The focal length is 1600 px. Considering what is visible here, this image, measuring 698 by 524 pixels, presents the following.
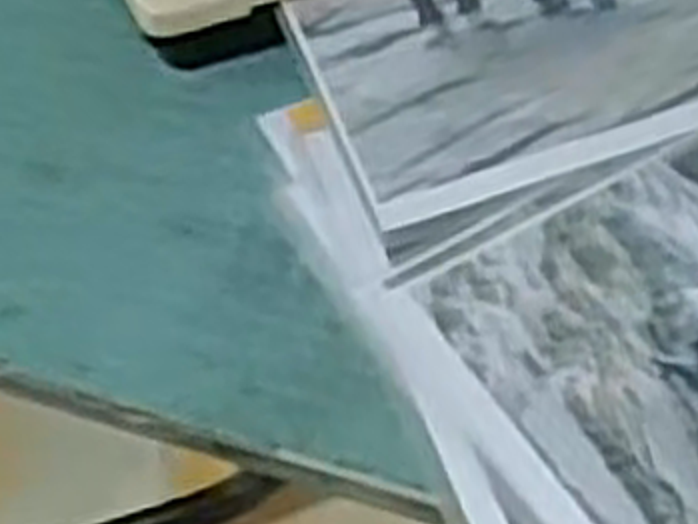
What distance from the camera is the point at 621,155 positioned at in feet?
2.04

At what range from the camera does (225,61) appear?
2.201ft

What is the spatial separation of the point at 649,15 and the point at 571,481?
21.6 cm

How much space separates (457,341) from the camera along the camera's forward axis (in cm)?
57.7

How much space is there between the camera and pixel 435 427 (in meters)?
0.56

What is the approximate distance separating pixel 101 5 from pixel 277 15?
9.2 centimetres

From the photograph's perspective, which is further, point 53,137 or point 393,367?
point 53,137

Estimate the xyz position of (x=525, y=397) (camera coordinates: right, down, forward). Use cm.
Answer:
(6.2, 4.8, 56.0)

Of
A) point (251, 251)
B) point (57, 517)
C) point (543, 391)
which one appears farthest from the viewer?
point (57, 517)

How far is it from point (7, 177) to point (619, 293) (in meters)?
0.25

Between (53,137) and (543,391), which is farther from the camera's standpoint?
(53,137)

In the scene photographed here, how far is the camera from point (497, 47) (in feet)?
2.12

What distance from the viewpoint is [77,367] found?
0.59 metres

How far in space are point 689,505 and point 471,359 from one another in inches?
3.77

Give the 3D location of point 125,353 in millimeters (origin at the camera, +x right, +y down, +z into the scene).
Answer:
(-81, 33, 597)

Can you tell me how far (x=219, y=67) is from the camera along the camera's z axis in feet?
2.21

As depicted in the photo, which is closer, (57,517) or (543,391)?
(543,391)

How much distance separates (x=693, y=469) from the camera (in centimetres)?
53.5

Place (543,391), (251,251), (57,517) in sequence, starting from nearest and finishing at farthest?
(543,391) → (251,251) → (57,517)

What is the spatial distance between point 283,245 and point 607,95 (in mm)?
142

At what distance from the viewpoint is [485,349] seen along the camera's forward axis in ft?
1.88

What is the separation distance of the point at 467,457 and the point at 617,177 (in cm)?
13.8

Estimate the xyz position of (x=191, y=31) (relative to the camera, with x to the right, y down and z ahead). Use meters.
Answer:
(-0.062, -0.092, 0.654)
